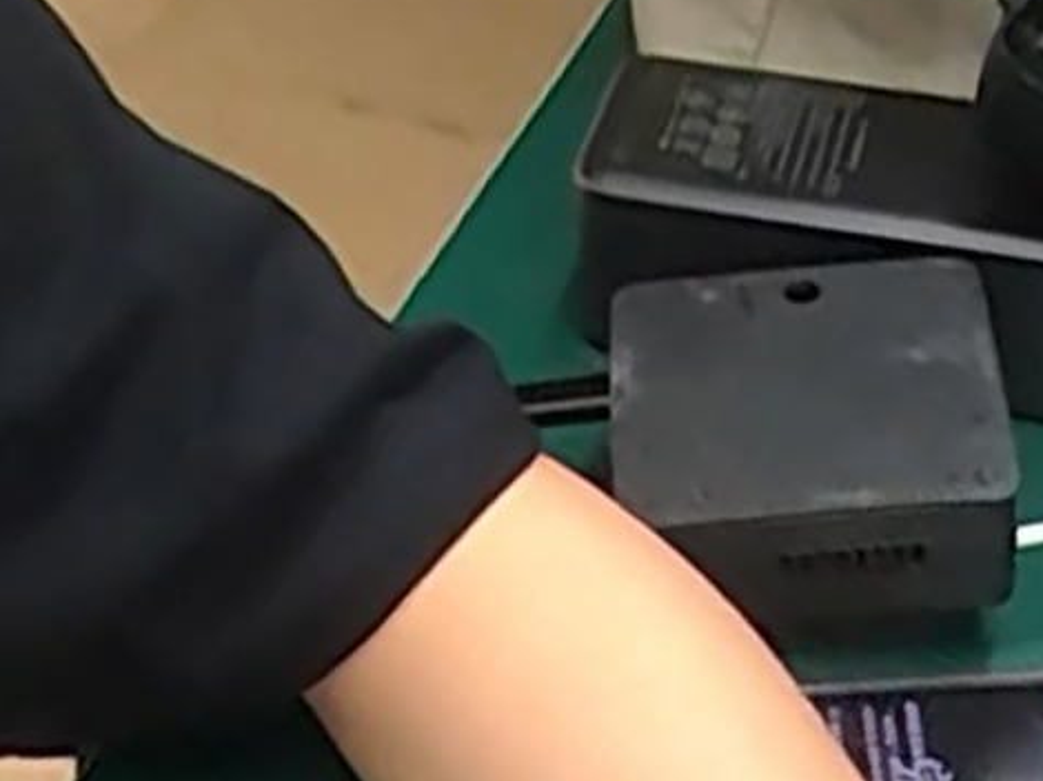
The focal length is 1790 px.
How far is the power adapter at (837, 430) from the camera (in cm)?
36.1
